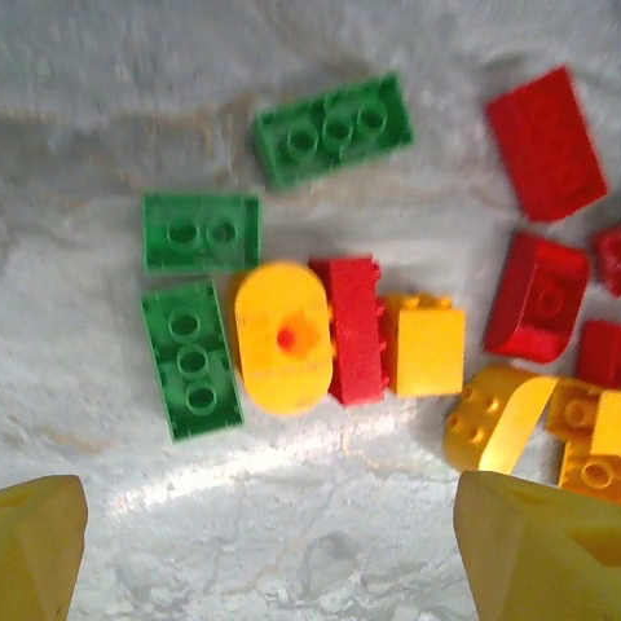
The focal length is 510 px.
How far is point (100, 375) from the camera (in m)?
0.23
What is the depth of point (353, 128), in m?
0.21
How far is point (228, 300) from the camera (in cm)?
22.1
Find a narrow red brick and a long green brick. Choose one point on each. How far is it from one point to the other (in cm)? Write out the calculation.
Narrow red brick: pixel (356, 327), depth ≈ 21.4 cm
Long green brick: pixel (190, 360), depth ≈ 21.8 cm
Difference in the image plane ≈ 7.2 cm
Depth difference = 21.8 − 21.4 = 0.4 cm
Distance = √(difference in the image plane² + depth difference²) = √(7.2² + 0.4²) = 7.2 cm
